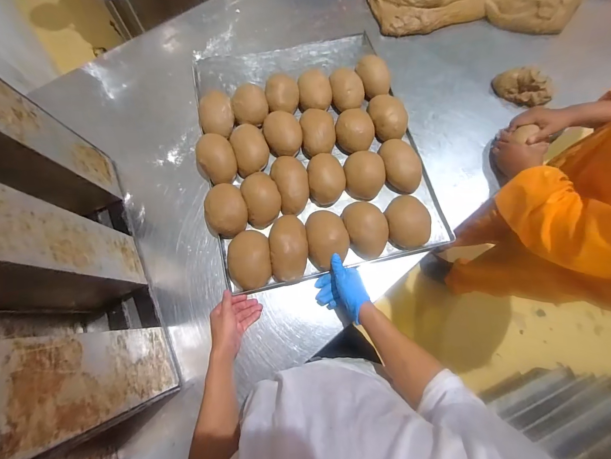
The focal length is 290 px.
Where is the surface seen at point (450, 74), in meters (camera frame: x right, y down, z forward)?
(0.444, -0.474, 0.894)

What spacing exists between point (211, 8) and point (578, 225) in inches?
45.75

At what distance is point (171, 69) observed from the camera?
873mm

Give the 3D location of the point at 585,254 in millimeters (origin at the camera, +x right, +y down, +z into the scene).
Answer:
(522, 47, 545)

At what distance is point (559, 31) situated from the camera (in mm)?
990

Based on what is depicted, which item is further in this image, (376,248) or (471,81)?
(471,81)

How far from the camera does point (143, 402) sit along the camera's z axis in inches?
18.94

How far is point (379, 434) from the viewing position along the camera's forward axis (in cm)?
26.8

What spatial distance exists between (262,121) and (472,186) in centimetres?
58.1

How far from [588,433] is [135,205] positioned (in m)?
1.465

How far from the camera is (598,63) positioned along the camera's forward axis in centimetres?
94.7

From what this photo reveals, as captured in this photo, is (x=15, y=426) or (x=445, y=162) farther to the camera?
(x=445, y=162)

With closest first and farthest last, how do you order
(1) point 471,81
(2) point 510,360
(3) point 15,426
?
(3) point 15,426 → (1) point 471,81 → (2) point 510,360

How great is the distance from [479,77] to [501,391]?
141.9cm

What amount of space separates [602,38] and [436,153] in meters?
0.804

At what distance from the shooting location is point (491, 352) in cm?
147.4

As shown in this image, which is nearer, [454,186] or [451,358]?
[454,186]

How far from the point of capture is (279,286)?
0.663 meters

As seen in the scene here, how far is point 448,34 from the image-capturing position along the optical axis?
937 millimetres

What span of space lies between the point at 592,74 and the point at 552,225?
71.3cm

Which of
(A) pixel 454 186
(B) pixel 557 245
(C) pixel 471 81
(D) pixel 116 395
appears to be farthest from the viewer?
(C) pixel 471 81

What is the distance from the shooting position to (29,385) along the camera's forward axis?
324 mm

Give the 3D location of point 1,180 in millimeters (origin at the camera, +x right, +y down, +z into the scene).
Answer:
(-546, -89, 525)
